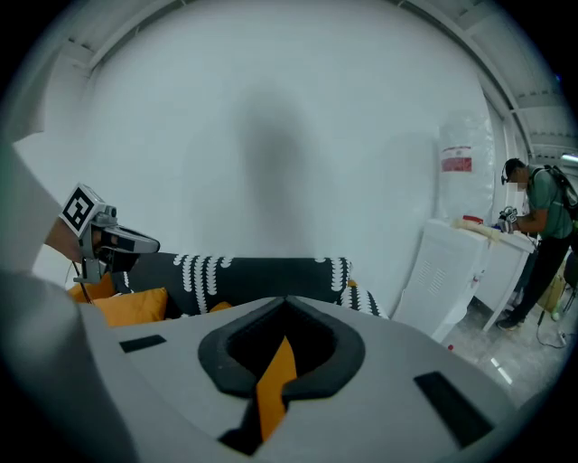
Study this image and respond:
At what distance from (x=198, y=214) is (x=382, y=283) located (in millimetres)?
940

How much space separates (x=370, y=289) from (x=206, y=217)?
844mm

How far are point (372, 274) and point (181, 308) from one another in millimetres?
974

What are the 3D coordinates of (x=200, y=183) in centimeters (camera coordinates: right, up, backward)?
(-35.1, 17.5, -49.3)

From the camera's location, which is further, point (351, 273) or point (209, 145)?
point (351, 273)

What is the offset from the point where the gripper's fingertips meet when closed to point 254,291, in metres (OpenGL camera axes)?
(-0.125, -0.212, -0.408)

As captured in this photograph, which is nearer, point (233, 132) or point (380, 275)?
point (233, 132)

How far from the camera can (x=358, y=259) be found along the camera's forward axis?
567mm

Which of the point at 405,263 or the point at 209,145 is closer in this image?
the point at 209,145

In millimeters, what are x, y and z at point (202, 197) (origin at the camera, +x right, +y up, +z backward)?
(-348, 118, -508)

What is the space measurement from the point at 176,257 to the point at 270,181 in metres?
0.57

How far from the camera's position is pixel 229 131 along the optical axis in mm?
441

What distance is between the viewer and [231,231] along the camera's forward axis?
54.5cm

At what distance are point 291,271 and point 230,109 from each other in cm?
68.8

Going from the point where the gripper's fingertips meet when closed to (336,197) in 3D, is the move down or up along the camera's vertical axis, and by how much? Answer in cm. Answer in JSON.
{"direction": "up", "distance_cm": 16.3}

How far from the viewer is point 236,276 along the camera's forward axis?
1.713 ft

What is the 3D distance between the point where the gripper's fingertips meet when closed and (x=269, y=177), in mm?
451

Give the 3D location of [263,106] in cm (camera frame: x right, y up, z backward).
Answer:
(-8.9, 45.3, -41.6)

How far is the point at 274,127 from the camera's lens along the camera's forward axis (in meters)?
0.44

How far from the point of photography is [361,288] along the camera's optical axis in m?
0.50

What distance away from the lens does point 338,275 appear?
0.51 metres

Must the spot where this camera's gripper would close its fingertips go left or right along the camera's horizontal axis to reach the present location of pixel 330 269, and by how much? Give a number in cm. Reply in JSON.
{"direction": "right", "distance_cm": 18.0}

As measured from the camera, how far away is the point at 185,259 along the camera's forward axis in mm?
545

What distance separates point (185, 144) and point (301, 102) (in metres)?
0.50

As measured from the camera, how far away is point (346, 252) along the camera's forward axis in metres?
0.56
